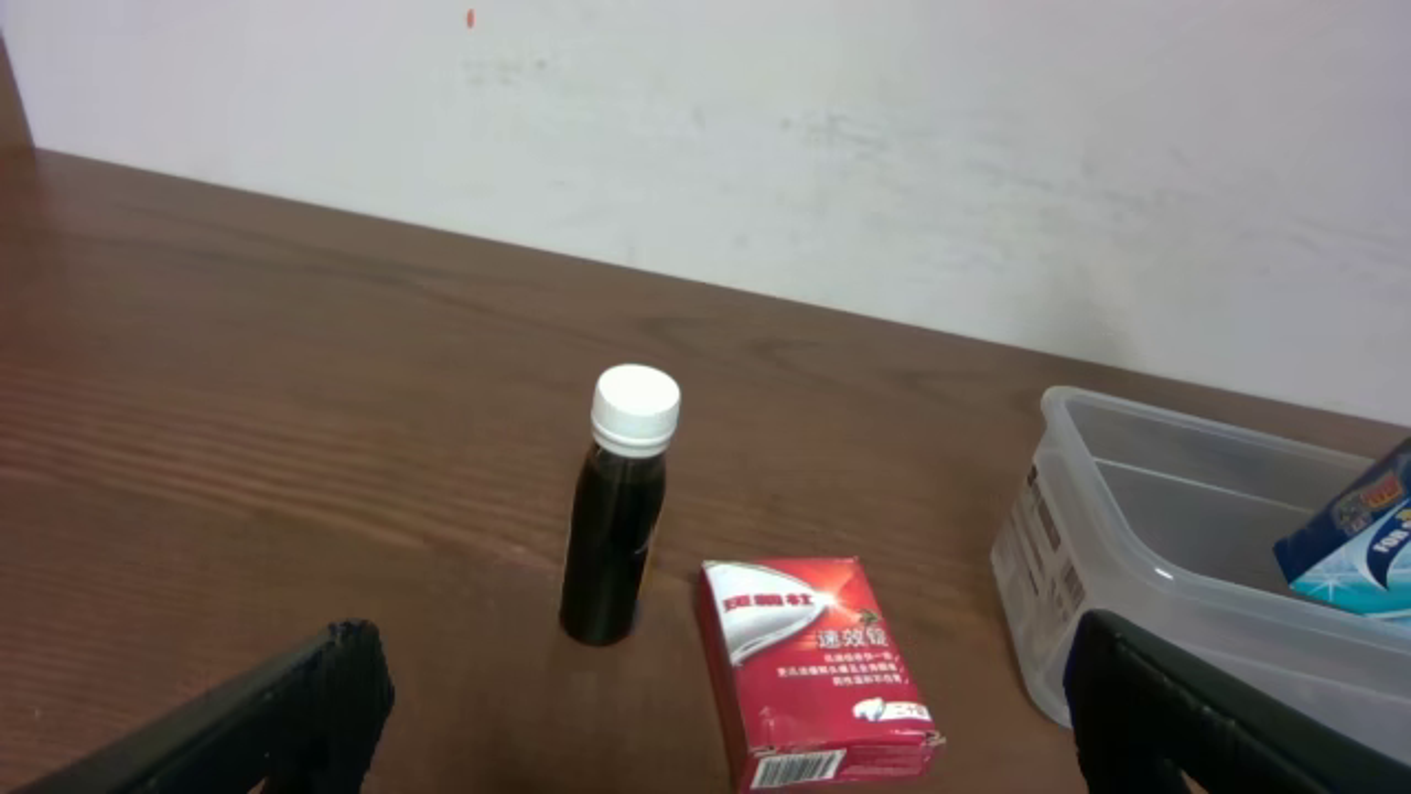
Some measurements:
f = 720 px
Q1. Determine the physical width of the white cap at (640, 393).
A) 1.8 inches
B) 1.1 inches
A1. B

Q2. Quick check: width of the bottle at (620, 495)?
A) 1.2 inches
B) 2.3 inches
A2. A

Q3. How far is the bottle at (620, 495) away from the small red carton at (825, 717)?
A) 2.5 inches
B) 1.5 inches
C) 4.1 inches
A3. C

